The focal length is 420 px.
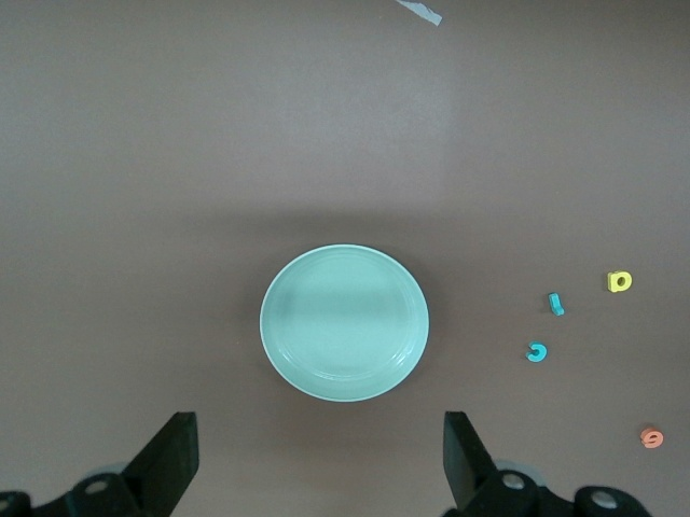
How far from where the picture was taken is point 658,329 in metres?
0.52

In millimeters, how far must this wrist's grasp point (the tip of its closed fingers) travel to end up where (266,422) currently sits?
420

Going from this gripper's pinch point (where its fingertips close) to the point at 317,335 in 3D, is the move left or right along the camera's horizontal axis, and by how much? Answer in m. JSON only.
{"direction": "left", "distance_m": 0.027}

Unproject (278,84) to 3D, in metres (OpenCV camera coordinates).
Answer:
(-0.075, -0.192, 0.448)

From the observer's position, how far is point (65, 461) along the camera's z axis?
55.8 centimetres

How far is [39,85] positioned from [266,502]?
0.58m

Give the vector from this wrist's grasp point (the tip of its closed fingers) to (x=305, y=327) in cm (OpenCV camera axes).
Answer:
(-4.1, 1.6, 34.4)

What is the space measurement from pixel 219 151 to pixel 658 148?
49.3cm

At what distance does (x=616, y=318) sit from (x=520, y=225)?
176mm

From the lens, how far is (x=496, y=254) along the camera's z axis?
494 mm

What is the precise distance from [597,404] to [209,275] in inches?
20.62

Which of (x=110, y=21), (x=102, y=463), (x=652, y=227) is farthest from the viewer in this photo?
(x=102, y=463)

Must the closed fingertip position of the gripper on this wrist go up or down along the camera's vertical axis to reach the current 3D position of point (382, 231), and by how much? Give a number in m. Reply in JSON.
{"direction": "up", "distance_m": 0.100}

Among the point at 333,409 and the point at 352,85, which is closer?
the point at 352,85

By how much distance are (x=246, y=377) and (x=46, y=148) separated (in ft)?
1.15

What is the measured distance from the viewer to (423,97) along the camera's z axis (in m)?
0.45

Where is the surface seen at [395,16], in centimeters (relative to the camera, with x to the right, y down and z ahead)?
(4.9, -25.7, 43.2)

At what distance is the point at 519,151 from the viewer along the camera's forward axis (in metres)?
0.47

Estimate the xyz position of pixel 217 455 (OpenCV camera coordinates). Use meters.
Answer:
(-0.176, 0.258, 0.558)

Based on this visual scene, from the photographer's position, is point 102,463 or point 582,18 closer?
point 582,18

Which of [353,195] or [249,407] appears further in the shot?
[249,407]

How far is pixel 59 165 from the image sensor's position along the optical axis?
18.34 inches

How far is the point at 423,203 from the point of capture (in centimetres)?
47.9

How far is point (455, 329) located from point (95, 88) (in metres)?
0.49

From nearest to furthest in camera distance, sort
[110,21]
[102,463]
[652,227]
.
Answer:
[110,21] → [652,227] → [102,463]

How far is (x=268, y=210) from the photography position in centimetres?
48.0

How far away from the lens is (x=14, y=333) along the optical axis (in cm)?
51.4
